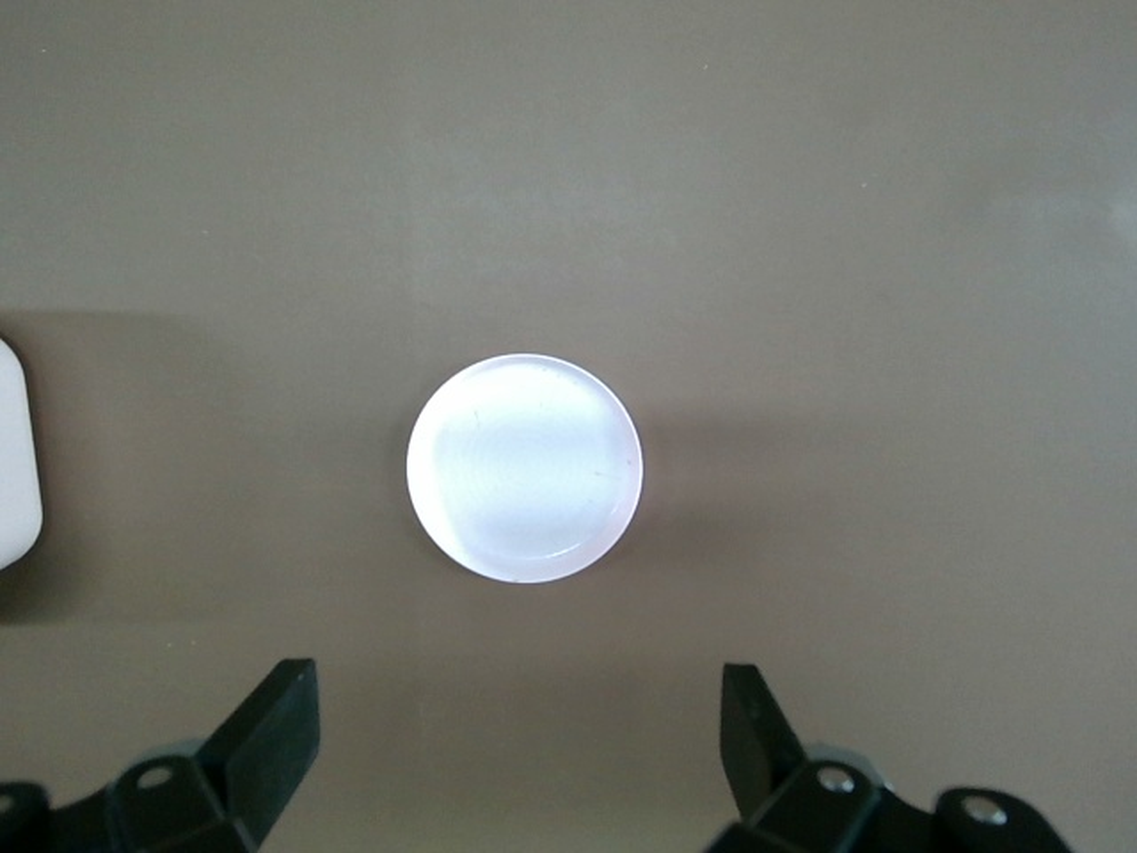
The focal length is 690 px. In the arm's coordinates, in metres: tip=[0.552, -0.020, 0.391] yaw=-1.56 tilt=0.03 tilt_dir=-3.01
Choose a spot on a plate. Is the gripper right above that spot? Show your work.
Plate: at (523, 452)
Spot straight below the gripper: (552, 433)
Error right in the picture ≈ -0.024 m
Error up in the picture ≈ -0.015 m
Picture right, in the arm's axes = (cos(yaw), sin(yaw)) = (cos(-1.56), sin(-1.56)) = (0.011, -1.000)
Picture up, in the arm's axes = (-sin(yaw), cos(yaw)) = (1.000, 0.011)
Move = error right × picture right + error up × picture up = -0.024 × (0.011, -1.000) + (-0.015) × (1.000, 0.011) = (-0.015, 0.024) m
New position = tip + move = (0.552, -0.020) + (-0.015, 0.024) = (0.537, 0.004) m
Length of the move = √((-0.015)² + 0.024²) = 0.028 m
Lined up (within 0.02 m)? 0.028 ≥ 0.02, so no
